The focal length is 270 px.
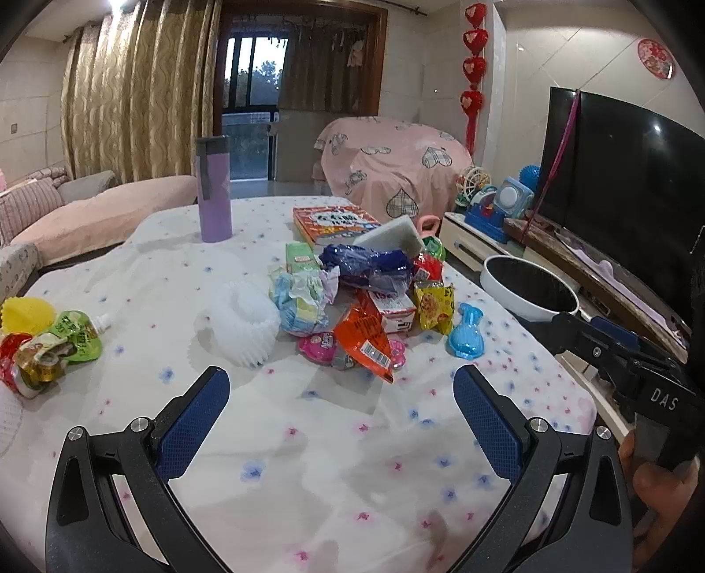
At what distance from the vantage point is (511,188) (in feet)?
3.92

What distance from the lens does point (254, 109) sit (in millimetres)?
3002

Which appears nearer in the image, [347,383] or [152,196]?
[347,383]

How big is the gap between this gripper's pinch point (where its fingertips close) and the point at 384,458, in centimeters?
11.2

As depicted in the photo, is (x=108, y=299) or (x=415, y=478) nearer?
(x=415, y=478)

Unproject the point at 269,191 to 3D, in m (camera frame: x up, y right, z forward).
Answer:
(1.157, -0.821, 3.021)

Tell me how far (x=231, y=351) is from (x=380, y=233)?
8.42 inches

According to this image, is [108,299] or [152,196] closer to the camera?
[108,299]

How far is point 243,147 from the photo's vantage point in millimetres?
3247

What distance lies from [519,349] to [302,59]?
3.97 m

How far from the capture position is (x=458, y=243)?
1.45m

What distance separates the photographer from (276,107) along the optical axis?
304.4cm

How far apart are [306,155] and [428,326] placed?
3.65m

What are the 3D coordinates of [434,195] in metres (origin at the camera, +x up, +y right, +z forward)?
(0.586, 0.600, 1.564)

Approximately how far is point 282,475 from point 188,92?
97.27 inches

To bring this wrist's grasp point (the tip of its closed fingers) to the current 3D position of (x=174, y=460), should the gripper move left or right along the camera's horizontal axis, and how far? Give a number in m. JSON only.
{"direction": "left", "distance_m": 0.050}

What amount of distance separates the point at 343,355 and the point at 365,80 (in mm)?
2717

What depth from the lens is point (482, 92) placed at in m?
1.27

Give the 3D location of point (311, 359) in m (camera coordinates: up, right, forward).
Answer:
(-0.069, -0.027, 0.262)

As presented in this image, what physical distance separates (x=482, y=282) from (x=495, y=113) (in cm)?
162.8

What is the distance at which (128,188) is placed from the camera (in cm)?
137.5

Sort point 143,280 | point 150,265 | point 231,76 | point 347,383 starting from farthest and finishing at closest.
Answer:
point 231,76, point 150,265, point 143,280, point 347,383

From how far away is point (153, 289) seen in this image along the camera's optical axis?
32.4 centimetres

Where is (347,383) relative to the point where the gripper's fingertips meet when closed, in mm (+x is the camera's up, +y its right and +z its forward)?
(-52, 8, 110)

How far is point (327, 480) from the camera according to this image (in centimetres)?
16.0

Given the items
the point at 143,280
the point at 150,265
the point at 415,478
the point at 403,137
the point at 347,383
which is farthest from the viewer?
the point at 403,137

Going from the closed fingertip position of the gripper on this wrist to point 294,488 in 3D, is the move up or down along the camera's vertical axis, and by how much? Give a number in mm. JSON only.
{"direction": "down", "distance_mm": 105}
